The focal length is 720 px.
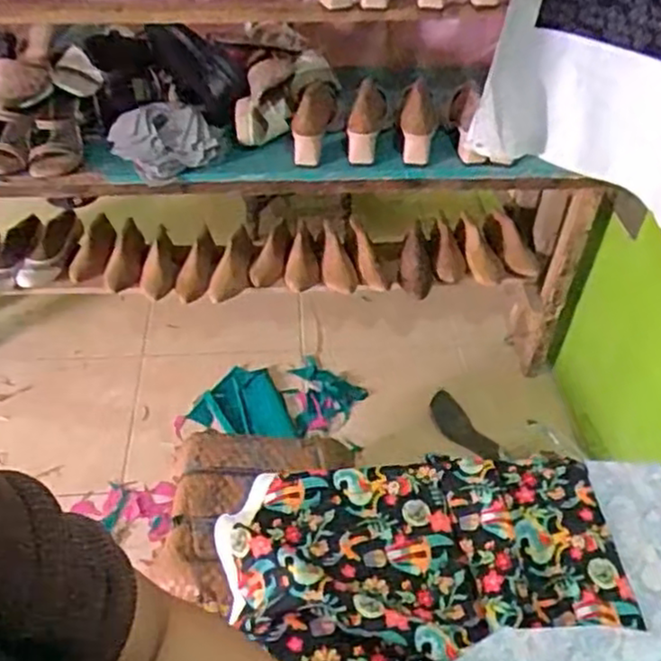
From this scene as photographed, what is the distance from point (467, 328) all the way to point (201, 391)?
68.5cm

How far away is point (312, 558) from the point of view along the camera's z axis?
2.159 feet

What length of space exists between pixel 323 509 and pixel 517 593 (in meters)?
0.192

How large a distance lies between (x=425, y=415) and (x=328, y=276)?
0.381 m

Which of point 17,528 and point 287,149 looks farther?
point 287,149

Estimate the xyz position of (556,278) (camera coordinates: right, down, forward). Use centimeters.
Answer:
(47.8, -10.9, 152.2)

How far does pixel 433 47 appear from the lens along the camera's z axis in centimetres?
151.0

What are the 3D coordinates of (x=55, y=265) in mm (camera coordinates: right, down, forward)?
(-587, -139, 1535)

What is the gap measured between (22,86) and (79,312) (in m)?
0.570

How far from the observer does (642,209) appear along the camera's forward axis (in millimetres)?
1342

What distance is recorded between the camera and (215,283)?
1608 mm

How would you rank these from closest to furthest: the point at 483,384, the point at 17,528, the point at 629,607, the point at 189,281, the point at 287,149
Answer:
the point at 17,528 < the point at 629,607 < the point at 287,149 < the point at 189,281 < the point at 483,384

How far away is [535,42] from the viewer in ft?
3.997

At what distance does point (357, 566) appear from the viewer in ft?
2.149

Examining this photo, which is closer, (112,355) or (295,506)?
(295,506)

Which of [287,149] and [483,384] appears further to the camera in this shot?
[483,384]

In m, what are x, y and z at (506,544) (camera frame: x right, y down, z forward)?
(0.157, 0.191, 0.644)

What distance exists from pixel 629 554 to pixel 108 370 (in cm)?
129.4

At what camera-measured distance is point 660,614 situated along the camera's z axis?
62.7 centimetres

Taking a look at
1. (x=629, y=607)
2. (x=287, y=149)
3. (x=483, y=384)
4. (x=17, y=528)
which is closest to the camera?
(x=17, y=528)

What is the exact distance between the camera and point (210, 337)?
1674 mm

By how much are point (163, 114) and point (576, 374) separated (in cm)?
103.3

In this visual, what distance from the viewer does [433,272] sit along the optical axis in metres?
1.602
